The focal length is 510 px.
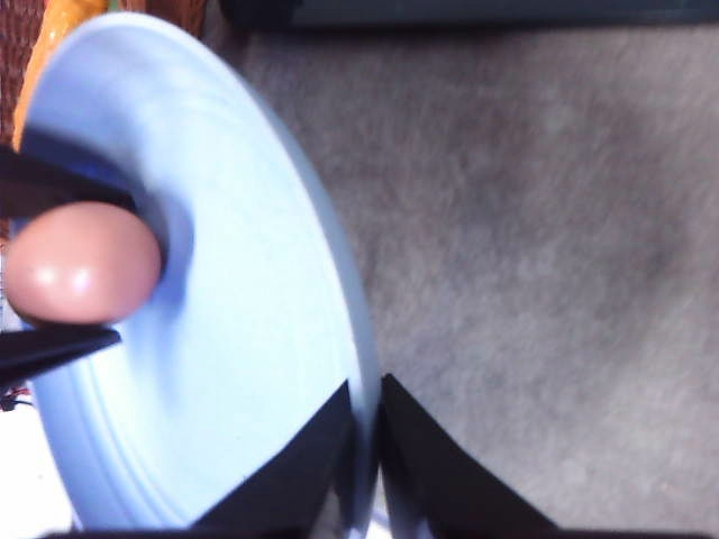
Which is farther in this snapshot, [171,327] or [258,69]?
[258,69]

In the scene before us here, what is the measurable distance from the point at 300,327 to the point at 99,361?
121 millimetres

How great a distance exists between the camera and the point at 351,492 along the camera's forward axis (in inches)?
3.61

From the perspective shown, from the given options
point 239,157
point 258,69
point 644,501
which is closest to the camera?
point 239,157

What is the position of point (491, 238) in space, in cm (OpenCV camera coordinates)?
(4.9, -1.2, 20.4)

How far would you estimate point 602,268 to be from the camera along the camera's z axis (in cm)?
17.9

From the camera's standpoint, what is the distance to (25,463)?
482 mm

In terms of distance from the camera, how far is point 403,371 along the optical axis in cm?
22.9

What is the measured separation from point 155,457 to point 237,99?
0.482ft

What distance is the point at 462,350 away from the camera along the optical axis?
8.34 inches

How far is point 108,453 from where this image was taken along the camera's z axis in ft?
0.65

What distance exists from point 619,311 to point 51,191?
0.19 m

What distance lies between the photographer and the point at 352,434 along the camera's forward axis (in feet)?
0.31

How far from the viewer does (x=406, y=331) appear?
0.23 m

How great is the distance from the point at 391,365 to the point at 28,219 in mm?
155

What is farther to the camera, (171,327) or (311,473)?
(171,327)

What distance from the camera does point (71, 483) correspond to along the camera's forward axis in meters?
0.19

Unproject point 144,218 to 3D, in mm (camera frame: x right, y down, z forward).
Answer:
(-82, -18, 187)

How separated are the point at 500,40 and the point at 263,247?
0.13 metres

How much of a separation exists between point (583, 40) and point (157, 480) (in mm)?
222

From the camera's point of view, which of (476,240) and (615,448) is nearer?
(615,448)

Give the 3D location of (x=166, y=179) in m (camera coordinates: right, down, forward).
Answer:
(-0.067, -0.029, 0.168)

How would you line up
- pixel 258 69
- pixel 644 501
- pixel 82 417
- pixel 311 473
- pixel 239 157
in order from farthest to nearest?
1. pixel 258 69
2. pixel 82 417
3. pixel 644 501
4. pixel 239 157
5. pixel 311 473
